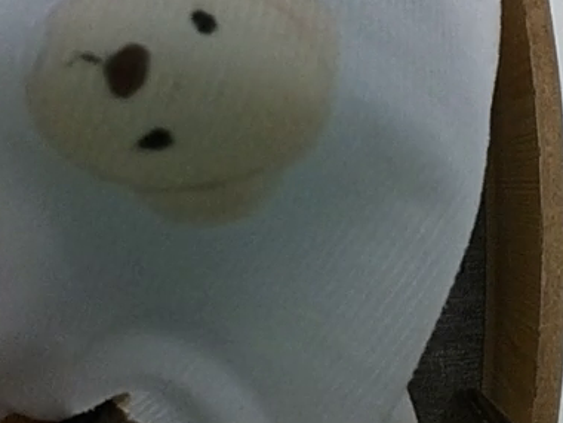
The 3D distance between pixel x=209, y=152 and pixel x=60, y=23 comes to 1.4 inches.
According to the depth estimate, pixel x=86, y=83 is 3.2 inches from the camera.
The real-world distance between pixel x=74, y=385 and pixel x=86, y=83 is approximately 2.1 inches.
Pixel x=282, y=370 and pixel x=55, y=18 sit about 3.0 inches from each other.
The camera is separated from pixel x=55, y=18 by 3.1 inches.
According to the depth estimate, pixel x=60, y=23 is 3.1 inches from the camera.
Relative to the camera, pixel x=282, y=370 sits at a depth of 3.8 inches.
